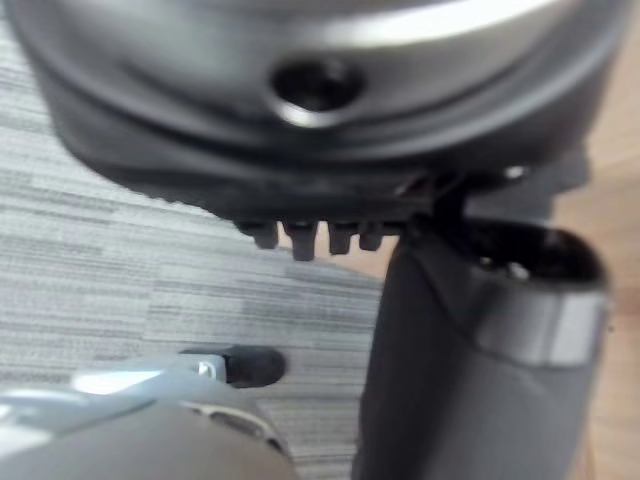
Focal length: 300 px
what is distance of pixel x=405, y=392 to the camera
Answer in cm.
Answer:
approx. 6.1 cm
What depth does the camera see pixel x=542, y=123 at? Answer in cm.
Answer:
approx. 5.0 cm
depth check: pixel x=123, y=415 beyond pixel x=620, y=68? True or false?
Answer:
false
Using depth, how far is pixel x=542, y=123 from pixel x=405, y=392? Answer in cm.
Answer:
approx. 5.5 cm
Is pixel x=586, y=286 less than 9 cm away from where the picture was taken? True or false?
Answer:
true
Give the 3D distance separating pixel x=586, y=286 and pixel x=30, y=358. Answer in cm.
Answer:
approx. 64.8 cm
